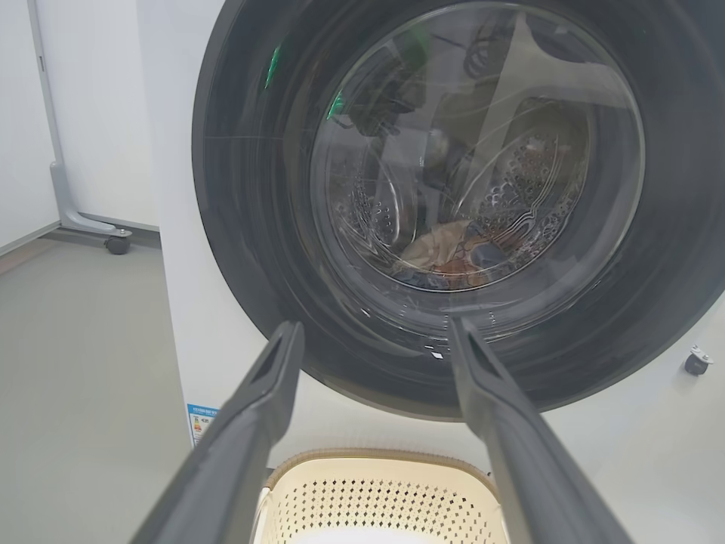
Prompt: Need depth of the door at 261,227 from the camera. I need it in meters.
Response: Around 0.315m.

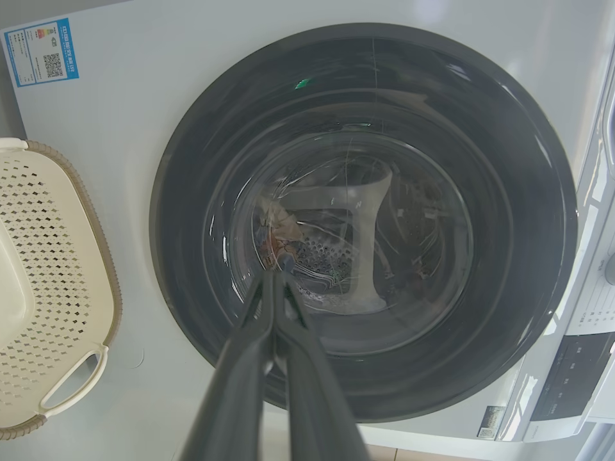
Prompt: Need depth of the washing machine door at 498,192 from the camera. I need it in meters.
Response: Around 0.305m.

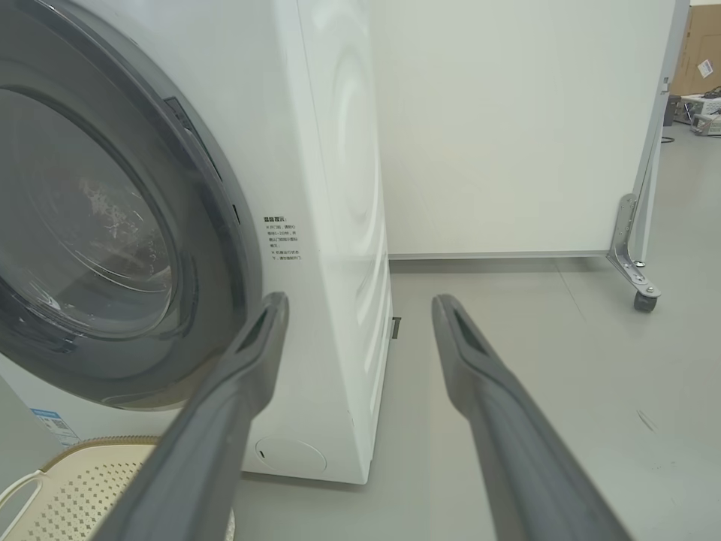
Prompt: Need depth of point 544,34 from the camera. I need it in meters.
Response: Around 0.711m.

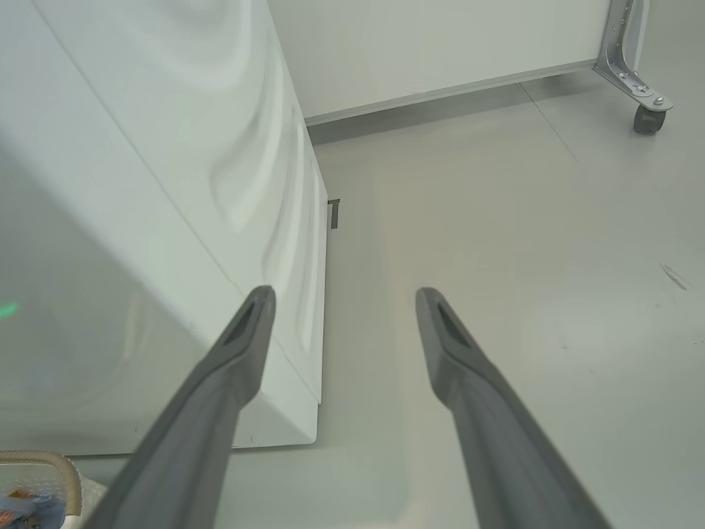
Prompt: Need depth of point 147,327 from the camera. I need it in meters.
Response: Around 0.186m.

